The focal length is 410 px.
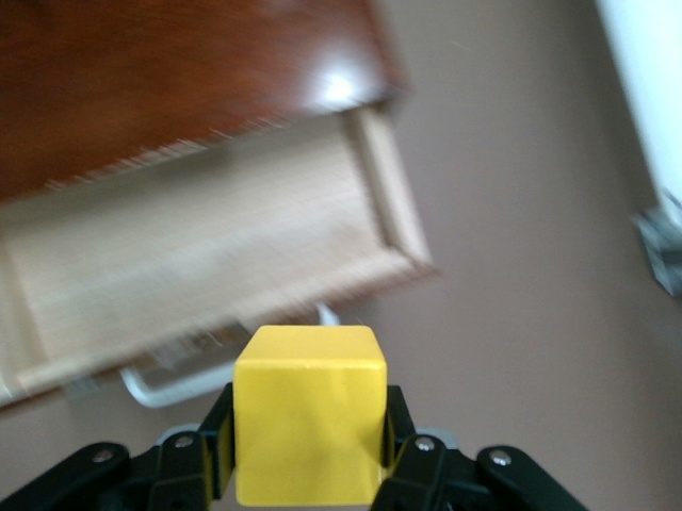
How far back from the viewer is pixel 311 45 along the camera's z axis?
0.279 metres

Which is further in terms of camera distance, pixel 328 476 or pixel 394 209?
pixel 394 209

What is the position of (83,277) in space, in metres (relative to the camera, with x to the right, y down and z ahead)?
(-0.216, 0.017, 0.340)

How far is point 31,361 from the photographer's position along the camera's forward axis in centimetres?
31.6

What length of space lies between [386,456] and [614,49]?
614mm

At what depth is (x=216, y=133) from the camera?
26.9 centimetres

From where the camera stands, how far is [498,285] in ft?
1.649

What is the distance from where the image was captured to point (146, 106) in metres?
0.266

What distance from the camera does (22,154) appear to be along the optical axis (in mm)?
257

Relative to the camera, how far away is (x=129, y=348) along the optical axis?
283 mm

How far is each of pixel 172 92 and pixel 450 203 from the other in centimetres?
33.8

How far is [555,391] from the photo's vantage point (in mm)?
504

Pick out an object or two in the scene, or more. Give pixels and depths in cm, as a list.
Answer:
- pale light-wood tray (204, 245): 35.1 cm
- yellow cube (309, 415): 13.8 cm

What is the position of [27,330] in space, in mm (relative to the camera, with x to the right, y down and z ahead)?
(-251, 58, 323)

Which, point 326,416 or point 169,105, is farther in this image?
point 169,105

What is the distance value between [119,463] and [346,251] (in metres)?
0.272

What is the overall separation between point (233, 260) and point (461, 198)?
0.952ft
